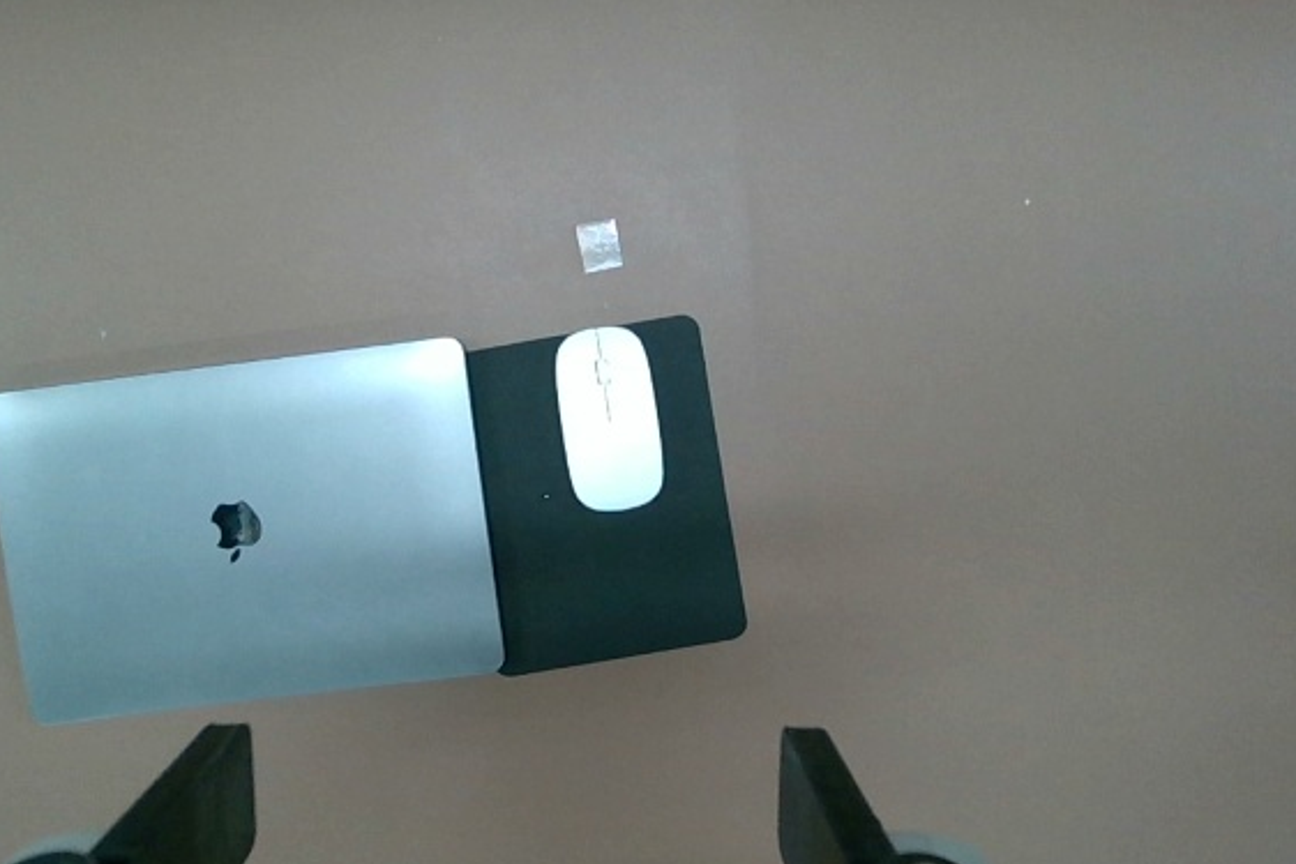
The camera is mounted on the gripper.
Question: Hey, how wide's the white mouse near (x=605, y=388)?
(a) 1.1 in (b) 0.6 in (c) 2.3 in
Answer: c

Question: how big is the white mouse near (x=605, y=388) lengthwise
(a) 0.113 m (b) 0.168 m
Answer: a

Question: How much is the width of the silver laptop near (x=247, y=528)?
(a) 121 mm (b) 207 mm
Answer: b

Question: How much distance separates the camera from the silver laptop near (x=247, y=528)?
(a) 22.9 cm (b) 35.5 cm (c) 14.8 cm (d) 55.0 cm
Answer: d

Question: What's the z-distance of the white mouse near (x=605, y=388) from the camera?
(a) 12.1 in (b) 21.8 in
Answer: b

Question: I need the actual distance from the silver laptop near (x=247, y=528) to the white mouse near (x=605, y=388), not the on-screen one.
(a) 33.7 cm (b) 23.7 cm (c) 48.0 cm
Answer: b

